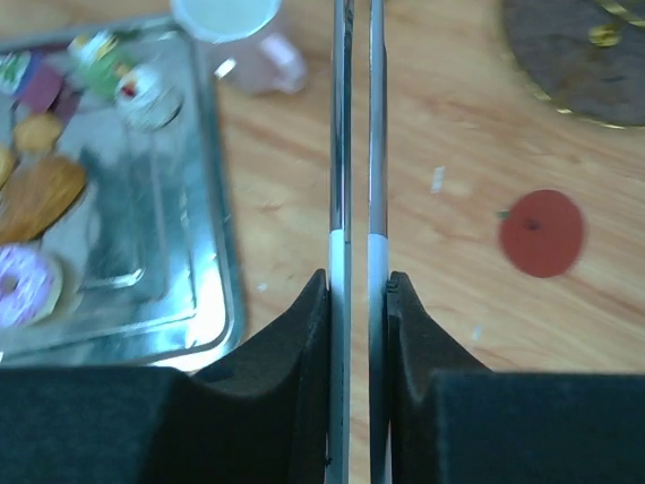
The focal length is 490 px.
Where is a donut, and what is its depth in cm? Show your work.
Pixel: (14, 282)
Opposite edges: (13, 244), (13, 326)
Apparent size = 326 − 244 = 82 px
Physical size ≈ 6.7 cm
Distance = focal length × physical size / apparent size = 490 × 6.7 / 82 = 40.0 cm
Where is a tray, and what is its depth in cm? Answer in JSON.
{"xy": [140, 239], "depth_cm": 43.7}
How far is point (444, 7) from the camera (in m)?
0.51
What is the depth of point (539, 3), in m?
0.48
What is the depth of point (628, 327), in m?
0.43
